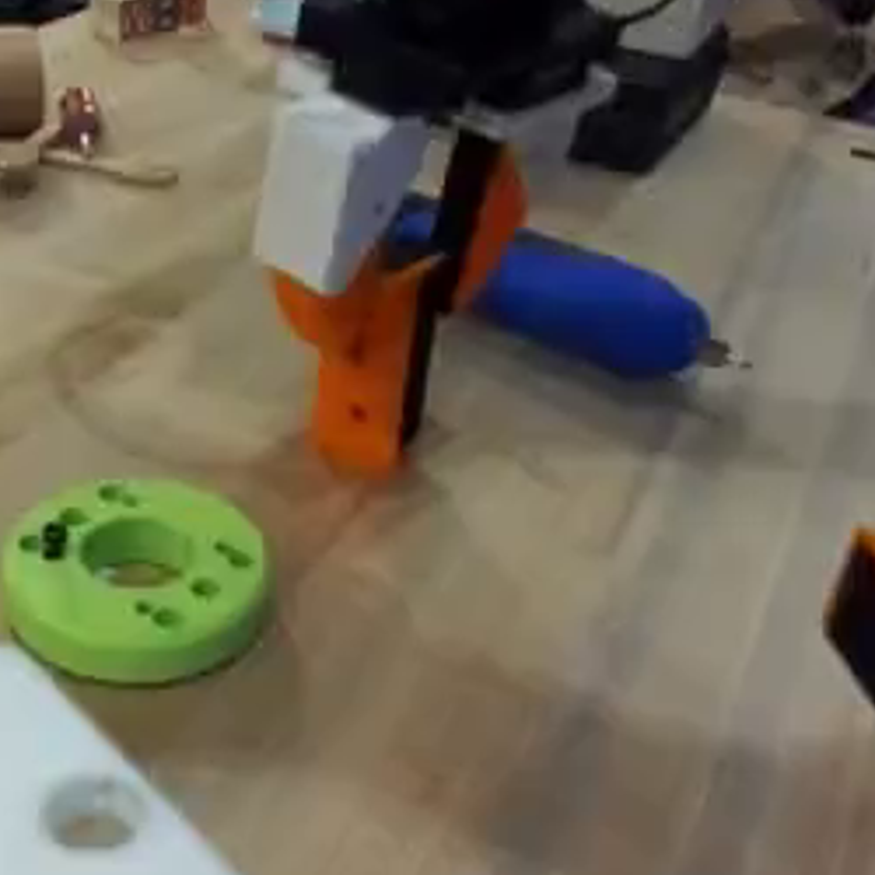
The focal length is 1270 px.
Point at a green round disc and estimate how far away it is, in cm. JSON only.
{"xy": [134, 561], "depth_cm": 44.3}
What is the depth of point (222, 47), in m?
0.938
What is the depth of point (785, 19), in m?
1.110
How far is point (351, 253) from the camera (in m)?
0.420
